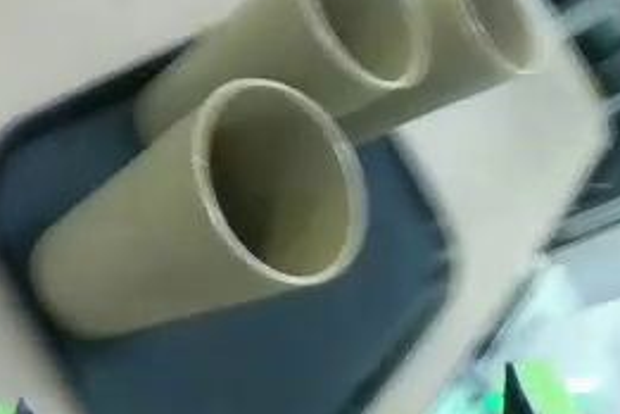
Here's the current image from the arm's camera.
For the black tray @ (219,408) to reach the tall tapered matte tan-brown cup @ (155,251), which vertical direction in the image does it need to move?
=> Up.
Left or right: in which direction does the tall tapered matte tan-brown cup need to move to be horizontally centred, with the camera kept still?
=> Right.
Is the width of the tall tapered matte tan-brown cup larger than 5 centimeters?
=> Yes.
